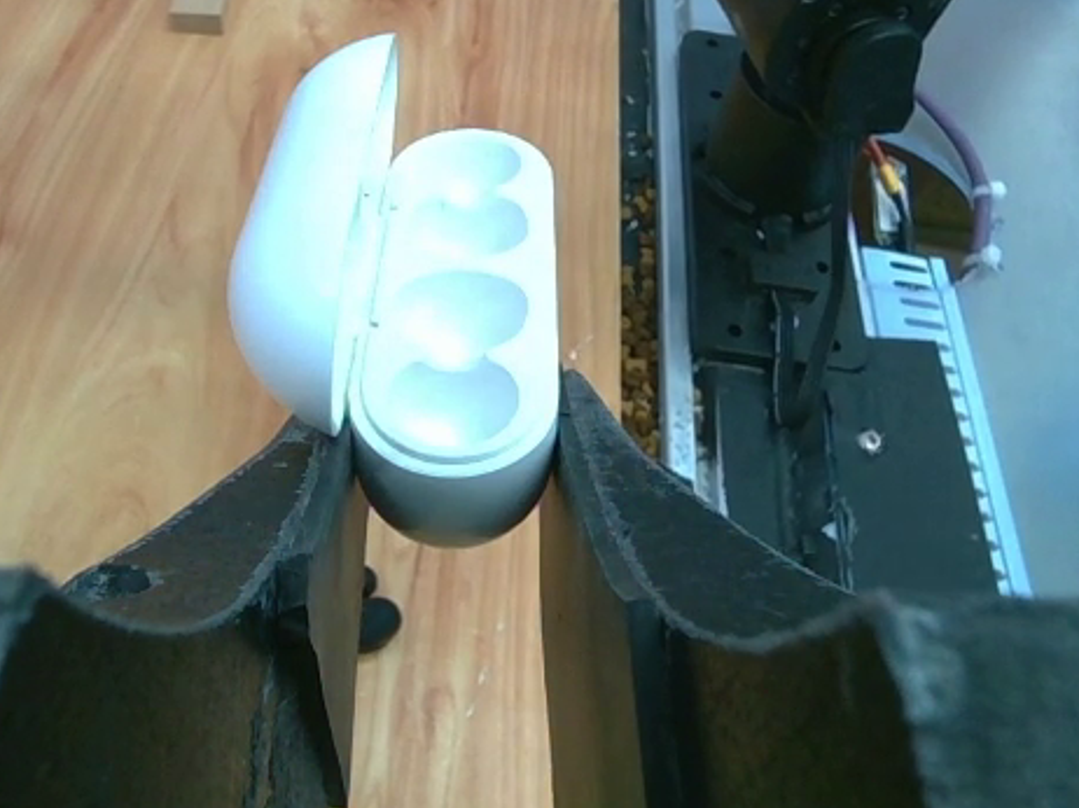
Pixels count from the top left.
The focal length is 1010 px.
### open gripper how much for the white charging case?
Looks like 3.7 cm.

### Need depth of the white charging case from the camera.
It's about 11.8 cm away.

